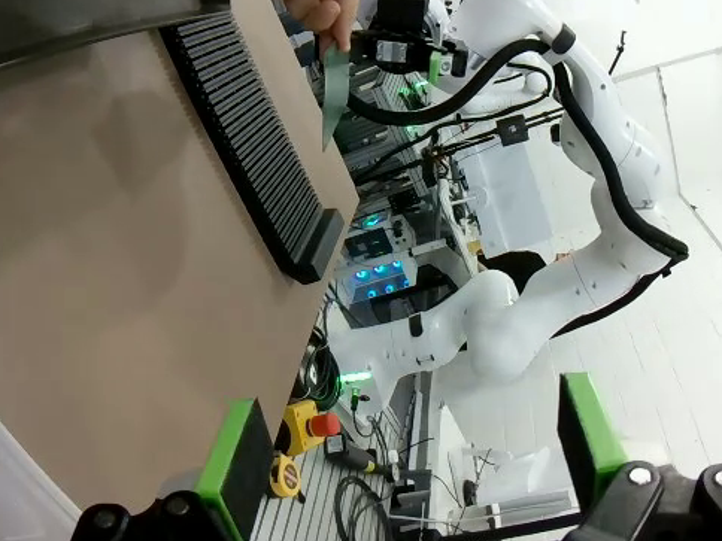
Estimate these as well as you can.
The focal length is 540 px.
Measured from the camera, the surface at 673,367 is 3.1 m away.
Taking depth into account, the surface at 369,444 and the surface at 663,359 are 2.9 m apart.
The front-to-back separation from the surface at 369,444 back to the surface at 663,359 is 2.0 m.
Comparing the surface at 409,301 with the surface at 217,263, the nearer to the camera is the surface at 217,263.
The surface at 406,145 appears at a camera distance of 2.4 m.
